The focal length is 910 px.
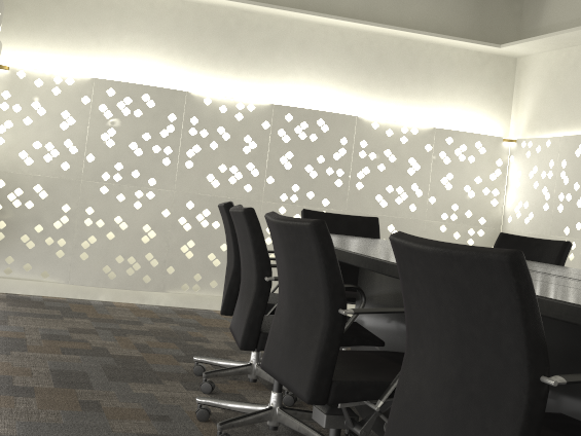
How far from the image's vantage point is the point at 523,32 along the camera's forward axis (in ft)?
21.9

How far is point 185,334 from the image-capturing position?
16.3 feet

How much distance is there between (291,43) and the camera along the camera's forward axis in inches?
244

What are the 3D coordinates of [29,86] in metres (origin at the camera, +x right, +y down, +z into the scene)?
(-1.62, -0.81, 5.54)

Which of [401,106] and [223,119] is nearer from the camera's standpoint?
[223,119]

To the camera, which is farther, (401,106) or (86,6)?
(401,106)

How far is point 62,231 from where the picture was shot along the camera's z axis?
5643mm

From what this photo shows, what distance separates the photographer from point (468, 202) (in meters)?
6.52

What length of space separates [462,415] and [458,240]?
4868mm

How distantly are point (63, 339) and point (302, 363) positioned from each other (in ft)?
7.71

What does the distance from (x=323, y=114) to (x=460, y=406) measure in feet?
14.8

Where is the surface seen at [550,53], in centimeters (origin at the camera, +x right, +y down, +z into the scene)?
(180, -114, 633)

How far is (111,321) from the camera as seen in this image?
5101 mm

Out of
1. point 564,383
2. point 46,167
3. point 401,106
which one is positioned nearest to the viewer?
point 564,383

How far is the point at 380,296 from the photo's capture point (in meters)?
3.46

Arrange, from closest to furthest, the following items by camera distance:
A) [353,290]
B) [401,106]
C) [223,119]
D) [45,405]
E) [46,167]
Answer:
1. [45,405]
2. [353,290]
3. [46,167]
4. [223,119]
5. [401,106]

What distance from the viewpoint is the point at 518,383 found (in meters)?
1.62

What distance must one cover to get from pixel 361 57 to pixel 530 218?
1.61 meters

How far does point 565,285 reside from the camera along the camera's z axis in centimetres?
245

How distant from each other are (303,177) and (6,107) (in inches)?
78.1

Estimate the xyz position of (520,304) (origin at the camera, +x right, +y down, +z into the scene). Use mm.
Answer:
(392, 147, 1592)

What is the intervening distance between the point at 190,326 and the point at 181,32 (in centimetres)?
197

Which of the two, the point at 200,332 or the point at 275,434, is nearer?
the point at 275,434
